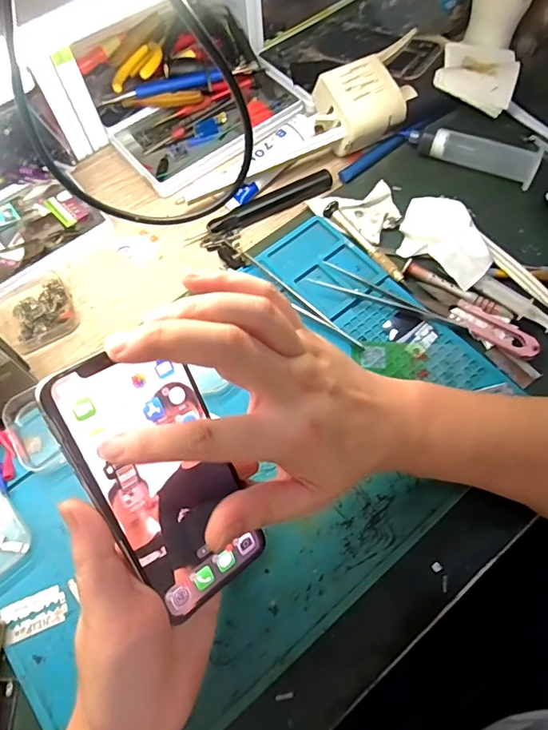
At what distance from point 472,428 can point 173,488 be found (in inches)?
6.73

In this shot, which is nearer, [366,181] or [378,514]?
[378,514]

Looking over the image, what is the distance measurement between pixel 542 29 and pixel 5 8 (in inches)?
21.19

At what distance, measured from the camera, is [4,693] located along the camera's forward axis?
0.967ft

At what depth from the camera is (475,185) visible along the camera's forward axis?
44.8 cm

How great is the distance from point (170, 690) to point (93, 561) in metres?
0.080

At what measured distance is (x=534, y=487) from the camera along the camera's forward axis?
0.287 meters

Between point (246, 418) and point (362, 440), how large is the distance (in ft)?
0.228

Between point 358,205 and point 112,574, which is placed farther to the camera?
point 358,205

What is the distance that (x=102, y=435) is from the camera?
0.227m

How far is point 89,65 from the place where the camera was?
20.00 inches

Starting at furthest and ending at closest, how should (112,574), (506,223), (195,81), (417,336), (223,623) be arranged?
(195,81)
(506,223)
(417,336)
(223,623)
(112,574)

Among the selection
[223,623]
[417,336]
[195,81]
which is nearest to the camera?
[223,623]

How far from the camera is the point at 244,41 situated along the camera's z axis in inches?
20.32

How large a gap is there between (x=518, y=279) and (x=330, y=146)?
22.2 cm

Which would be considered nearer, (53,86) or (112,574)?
(112,574)

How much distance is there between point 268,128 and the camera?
1.535ft

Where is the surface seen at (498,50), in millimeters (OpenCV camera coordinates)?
(233, -326, 502)

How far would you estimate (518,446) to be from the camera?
0.281m

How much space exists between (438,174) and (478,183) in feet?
0.124

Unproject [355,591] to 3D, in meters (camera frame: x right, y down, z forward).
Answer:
(0.052, 0.145, 0.310)

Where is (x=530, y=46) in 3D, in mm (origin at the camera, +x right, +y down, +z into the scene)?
(270, -335, 509)

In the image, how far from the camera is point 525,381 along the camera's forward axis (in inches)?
14.44
